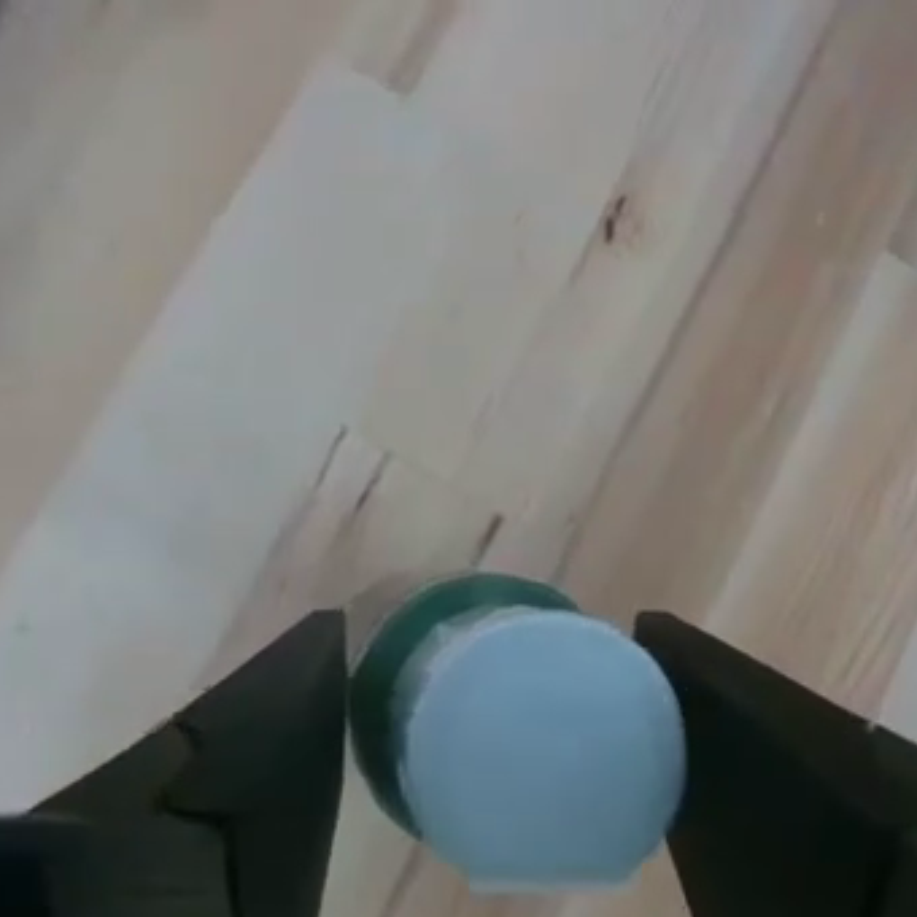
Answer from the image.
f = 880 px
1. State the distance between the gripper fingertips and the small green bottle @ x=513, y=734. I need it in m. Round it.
Looks like 0.03 meters.
